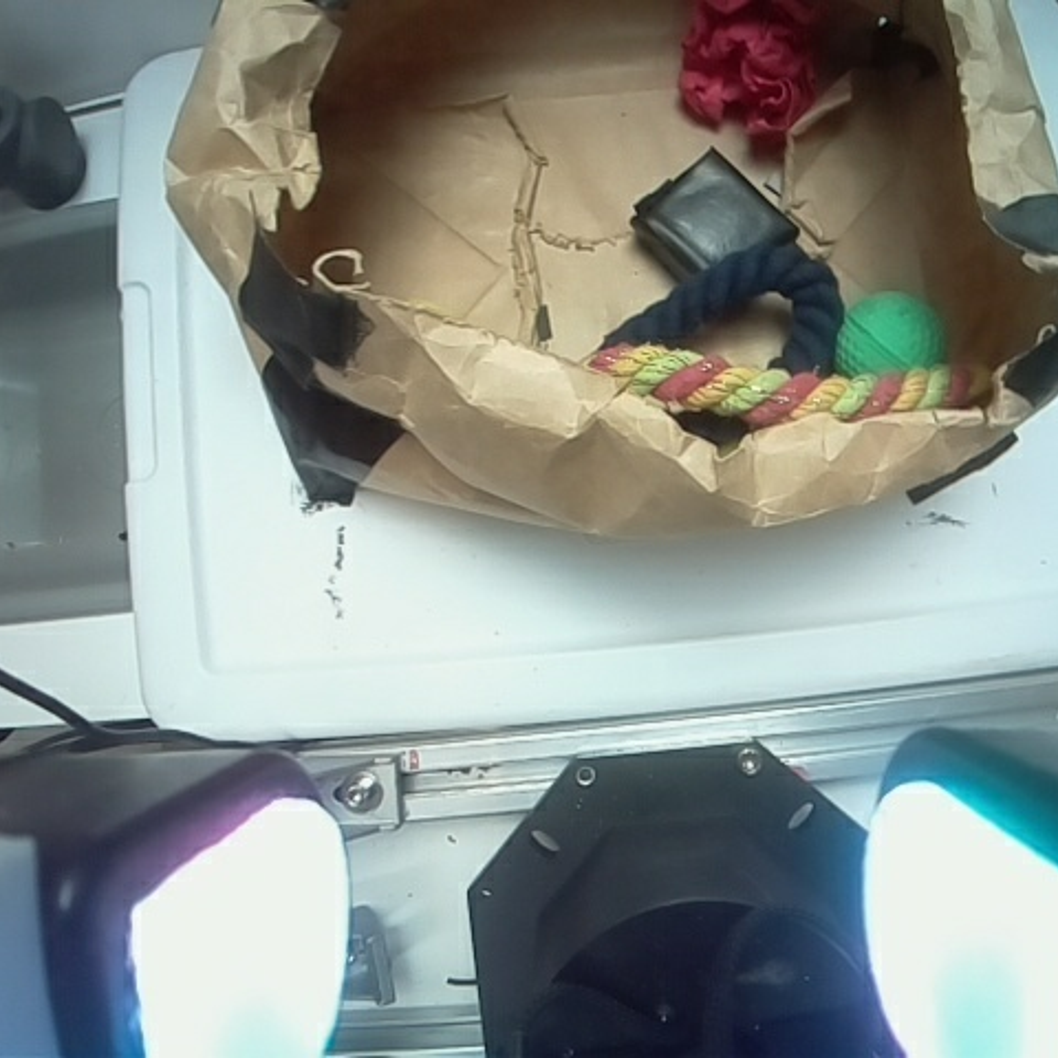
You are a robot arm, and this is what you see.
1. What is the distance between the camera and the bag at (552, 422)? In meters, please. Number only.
0.173
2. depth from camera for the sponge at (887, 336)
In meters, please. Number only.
0.252
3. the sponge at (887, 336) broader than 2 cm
yes
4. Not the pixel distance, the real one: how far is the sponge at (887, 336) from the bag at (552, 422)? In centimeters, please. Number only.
14.5
